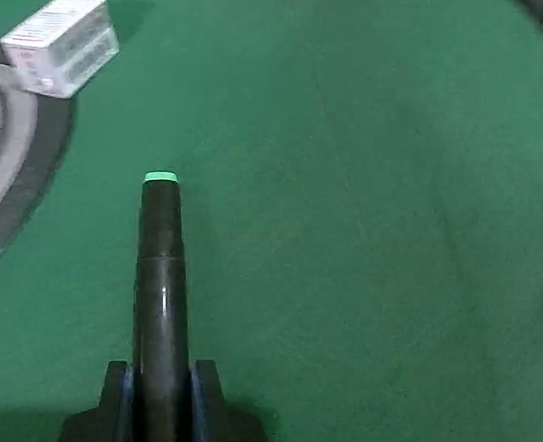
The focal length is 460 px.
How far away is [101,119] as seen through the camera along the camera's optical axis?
208 mm

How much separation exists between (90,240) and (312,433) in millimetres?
107

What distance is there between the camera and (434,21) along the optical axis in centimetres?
24.5

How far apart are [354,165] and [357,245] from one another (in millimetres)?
36

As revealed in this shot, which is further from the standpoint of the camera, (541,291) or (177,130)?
(177,130)

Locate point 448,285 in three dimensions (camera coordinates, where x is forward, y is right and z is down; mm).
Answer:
(150, 62, 20)

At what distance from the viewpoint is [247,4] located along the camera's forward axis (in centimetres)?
26.1

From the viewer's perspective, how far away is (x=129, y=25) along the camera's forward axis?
25.9 centimetres

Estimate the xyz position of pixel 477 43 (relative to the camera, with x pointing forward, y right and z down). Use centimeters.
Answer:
(23.2, 12.2, -9.9)

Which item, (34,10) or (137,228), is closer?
(137,228)

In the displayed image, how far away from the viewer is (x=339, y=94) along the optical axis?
0.207 metres

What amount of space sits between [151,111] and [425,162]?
0.124 meters

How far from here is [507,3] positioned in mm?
262

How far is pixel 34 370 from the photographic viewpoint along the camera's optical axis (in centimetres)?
13.6

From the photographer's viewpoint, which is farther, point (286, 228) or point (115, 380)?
point (286, 228)

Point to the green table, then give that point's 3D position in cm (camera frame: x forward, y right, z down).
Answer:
(405, 213), at (16.8, 5.0, -0.3)

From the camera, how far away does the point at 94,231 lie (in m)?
0.169
